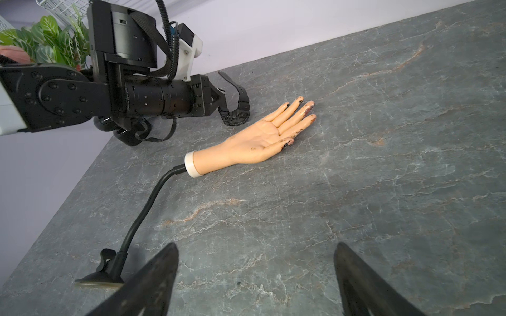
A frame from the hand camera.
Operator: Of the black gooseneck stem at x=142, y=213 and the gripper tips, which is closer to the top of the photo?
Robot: the black gooseneck stem at x=142, y=213
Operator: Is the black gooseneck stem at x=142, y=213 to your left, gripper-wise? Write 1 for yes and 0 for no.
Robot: 1
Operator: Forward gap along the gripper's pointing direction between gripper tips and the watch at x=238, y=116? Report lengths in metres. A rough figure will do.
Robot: 0.32 metres
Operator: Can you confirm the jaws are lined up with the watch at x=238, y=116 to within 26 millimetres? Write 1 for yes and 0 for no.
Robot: 0
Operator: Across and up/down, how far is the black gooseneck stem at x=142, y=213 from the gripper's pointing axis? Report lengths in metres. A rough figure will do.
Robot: 0.21 metres to the left; 0.15 metres down
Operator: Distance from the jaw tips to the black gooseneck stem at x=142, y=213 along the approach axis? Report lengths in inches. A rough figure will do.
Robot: 7 inches
